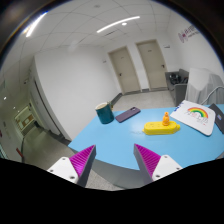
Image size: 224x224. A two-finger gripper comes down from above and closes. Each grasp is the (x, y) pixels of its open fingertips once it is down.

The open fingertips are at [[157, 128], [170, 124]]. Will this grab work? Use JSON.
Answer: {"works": false, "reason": "slips"}

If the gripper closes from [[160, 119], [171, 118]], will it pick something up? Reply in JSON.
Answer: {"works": true}

